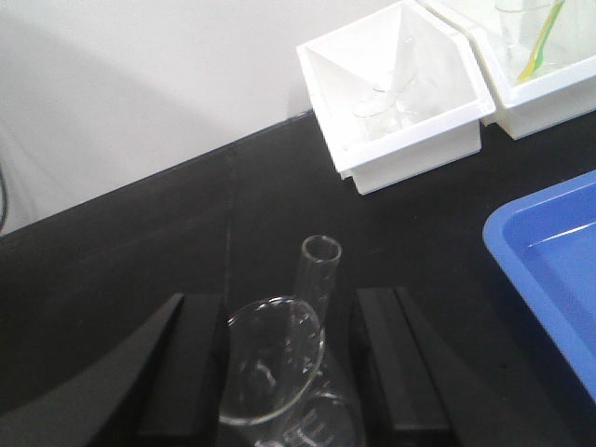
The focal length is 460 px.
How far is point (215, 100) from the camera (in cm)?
70.0
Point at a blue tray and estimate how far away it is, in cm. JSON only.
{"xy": [558, 270], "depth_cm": 33.7}
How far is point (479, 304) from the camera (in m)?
0.343
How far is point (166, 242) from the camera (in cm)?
58.7
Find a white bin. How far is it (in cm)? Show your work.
Location: (410, 140)
Edges: (318, 122), (477, 61)
Size in pixels = sqrt((477 - 318)**2 + (122 - 61)**2) = 170 px
Real size ~ 15.6 cm
Depth = focal length * real size / size in pixels = 460 * 15.6 / 170 = 42.2 cm
